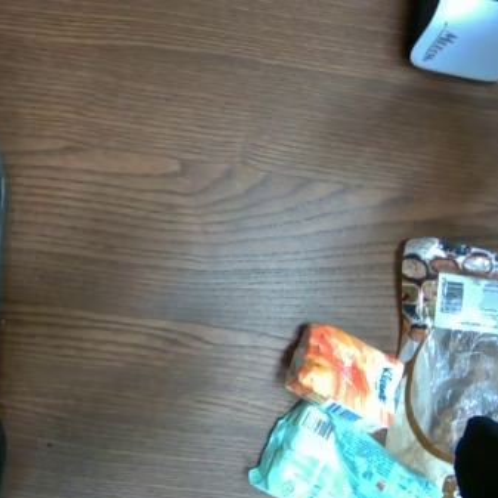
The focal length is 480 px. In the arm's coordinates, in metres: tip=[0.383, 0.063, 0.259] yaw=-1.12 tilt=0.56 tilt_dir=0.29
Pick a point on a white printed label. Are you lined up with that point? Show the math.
White printed label: at (472, 309)
Spot straight below the gripper: (190, 346)
Offset right in the image ≈ 0.200 m
Offset up in the image ≈ 0.029 m
Image right, in the arm's axes = (cos(yaw), sin(yaw)) = (cos(-1.12), sin(-1.12)) = (0.436, -0.900)
Image up, in the arm's axes = (-sin(yaw), cos(yaw)) = (0.900, 0.436)
Move = offset right * image right + offset up * image up = 0.200 * (0.436, -0.900) + 0.029 * (0.900, 0.436) = (0.113, -0.167) m
New position = tip + move = (0.383, 0.063) + (0.113, -0.167) = (0.496, -0.104) m
Distance to move = sqrt(0.113^2 + (-0.167)^2) = 0.202 m
Lined up (within 0.02 m)? 0.202 >= 0.02, so no
